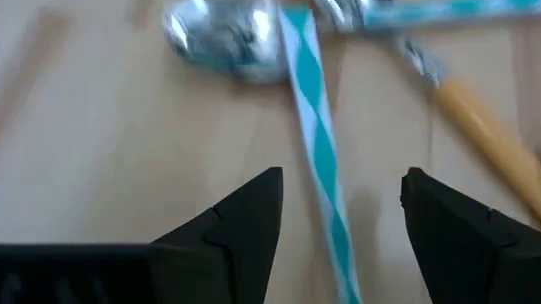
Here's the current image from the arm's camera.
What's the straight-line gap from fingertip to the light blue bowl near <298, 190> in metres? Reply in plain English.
I don't see the light blue bowl anywhere in the frame.
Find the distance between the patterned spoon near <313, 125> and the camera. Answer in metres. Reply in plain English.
Relative to the camera, the patterned spoon near <313, 125> sits at a depth of 0.123 m.
